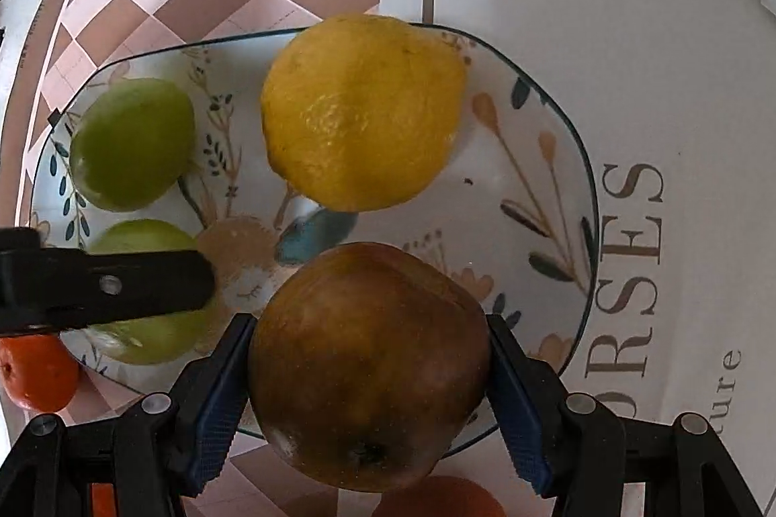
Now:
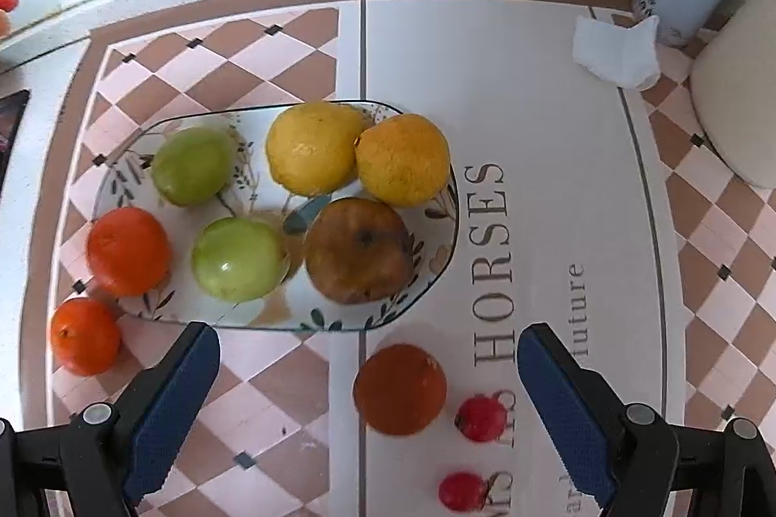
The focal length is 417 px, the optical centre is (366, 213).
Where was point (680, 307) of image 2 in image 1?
out of view
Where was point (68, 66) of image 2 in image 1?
out of view
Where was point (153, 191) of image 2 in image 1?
hidden
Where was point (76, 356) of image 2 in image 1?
[24, 397]
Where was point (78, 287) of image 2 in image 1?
hidden
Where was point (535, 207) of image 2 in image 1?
[702, 251]
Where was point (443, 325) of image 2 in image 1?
hidden
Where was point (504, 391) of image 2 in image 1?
out of view
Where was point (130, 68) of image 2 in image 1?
out of view
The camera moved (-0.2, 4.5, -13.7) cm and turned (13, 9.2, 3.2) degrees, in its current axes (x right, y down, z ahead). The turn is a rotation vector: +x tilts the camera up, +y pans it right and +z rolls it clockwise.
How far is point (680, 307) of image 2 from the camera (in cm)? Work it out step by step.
In image 1: out of view, so can't triangulate
Depth ~ 24.7 cm
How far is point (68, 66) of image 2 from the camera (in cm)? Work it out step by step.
In image 1: out of view, so can't triangulate
Depth ~ 38.1 cm
